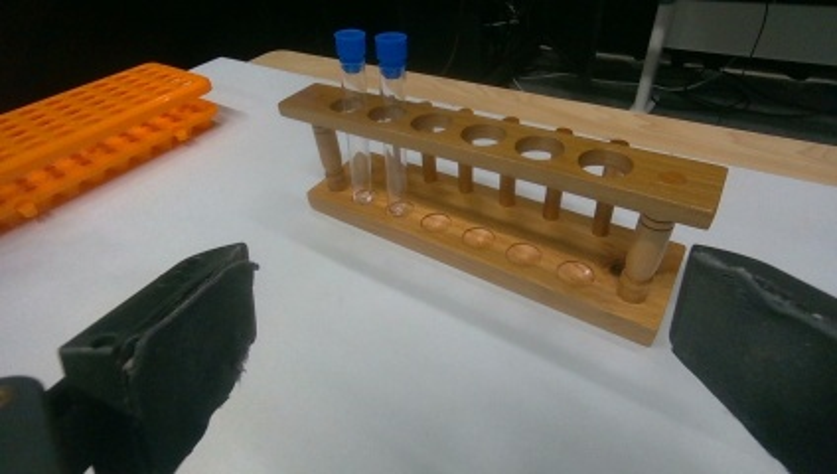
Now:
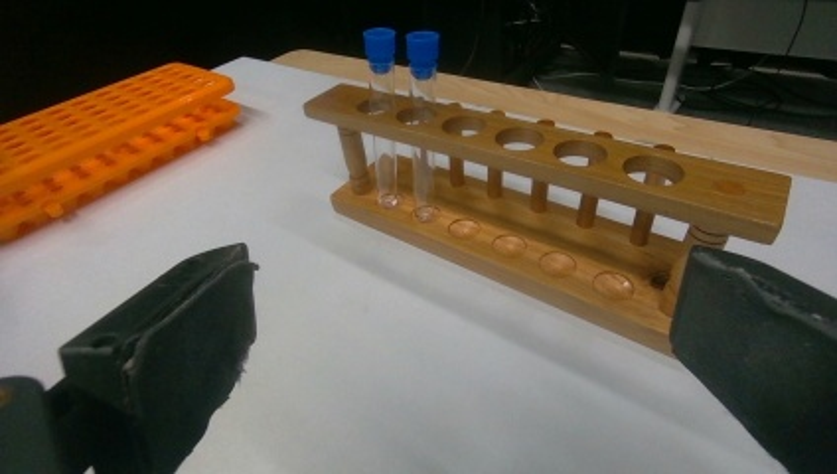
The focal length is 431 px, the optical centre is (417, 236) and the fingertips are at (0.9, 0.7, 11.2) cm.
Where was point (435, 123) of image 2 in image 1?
[404, 120]
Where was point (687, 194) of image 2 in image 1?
[635, 184]
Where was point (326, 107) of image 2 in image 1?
[300, 106]
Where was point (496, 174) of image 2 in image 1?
[466, 170]
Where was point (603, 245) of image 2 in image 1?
[566, 236]
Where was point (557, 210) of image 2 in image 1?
[525, 204]
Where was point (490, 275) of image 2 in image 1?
[460, 266]
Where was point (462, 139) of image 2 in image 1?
[430, 135]
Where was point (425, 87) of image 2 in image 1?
[395, 86]
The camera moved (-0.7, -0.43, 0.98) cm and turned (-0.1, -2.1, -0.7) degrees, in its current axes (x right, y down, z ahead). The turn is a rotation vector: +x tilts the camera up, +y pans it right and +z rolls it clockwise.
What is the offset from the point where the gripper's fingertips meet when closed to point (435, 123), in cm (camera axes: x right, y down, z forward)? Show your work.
Match in image 1: (404, 120)
Lens distortion: small
Without the rotation = (404, 120) rotated by (0.1, 2.1, 0.7) degrees = (421, 119)
Disparity in x = 421 - 435 = -14 px
Pixels from centre = 421 - 417 = 4 px
Depth = (focal length * move right - pixels from centre * move ahead) / disparity = (431 * (-0.7) - 4 * 0.98) / (-14) = (-301.7 - 3.92) / (-14) = -305.62 / (-14) = 21.8 cm
Right of the camera = (x - centre x) * depth / focal length = (435 - 417) * 21.8 / 431 = 0.9 cm
Down from the camera = (y - centre y) * depth / focal length = (123 - 236) * 21.8 / 431 = -5.7 cm
Offset = (right, down, depth) - fingertips = (0.9, -5.7, 21.8) - (0.9, 0.7, 11.2) = (0.0, -6.4, 10.6) cm
Between the fingers? no
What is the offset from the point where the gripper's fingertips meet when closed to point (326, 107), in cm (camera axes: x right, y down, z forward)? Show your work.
Match in image 1: (300, 106)
Lens distortion: small
Without the rotation = (300, 106) rotated by (0.1, 2.1, 0.7) degrees = (318, 105)
Disparity in x = 318 - 326 = -8 px, too small to triangulate
Depth ≈ 25.4 cm
Right of the camera = (x - centre x) * depth / focal length = (326 - 417) * 25.4 / 431 = -5.4 cm
Down from the camera = (y - centre y) * depth / focal length = (107 - 236) * 25.4 / 431 = -7.6 cm
Offset = (right, down, depth) - fingertips = (-5.4, -7.6, 25.4) - (0.9, 0.7, 11.2) = (-6.3, -8.3, 14.2) cm
Between the fingers? no
